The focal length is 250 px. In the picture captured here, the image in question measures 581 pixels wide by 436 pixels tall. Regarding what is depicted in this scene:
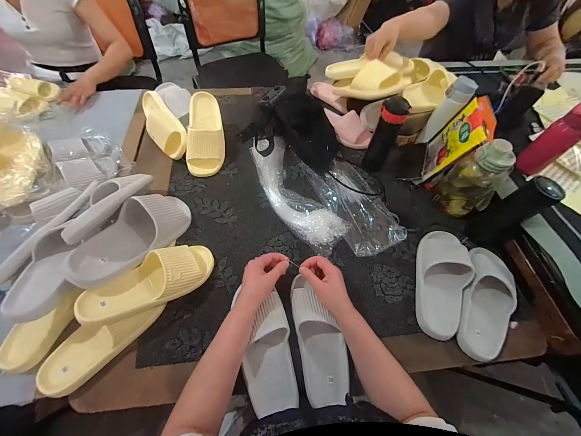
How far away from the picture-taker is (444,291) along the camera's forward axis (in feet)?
1.812

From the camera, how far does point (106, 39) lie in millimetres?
969

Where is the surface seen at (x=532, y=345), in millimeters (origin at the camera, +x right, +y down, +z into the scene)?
(523, 276, 541)

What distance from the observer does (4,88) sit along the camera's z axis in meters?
0.814

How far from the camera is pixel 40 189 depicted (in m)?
0.594

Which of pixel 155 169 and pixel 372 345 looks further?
pixel 155 169

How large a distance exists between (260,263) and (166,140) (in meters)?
0.483

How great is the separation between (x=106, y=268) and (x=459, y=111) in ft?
3.051

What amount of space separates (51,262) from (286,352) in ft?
1.586

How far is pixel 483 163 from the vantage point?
0.570 metres

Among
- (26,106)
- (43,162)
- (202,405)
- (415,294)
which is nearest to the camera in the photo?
(202,405)

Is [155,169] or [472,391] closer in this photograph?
[155,169]

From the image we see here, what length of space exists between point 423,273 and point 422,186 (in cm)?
28.0

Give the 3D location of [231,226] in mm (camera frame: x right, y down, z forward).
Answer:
(-156, 23, 661)

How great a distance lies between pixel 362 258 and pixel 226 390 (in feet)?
1.289

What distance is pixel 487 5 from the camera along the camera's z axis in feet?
2.882

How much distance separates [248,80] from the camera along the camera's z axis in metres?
1.521

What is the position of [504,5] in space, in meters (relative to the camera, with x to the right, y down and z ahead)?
(0.771, -0.765, 0.902)

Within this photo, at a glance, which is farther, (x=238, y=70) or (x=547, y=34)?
(x=238, y=70)

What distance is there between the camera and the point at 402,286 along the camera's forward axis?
586 mm

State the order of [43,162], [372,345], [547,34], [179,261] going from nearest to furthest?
[372,345], [179,261], [43,162], [547,34]

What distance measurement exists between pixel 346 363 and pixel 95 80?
1.219m

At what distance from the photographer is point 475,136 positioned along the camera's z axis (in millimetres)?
597
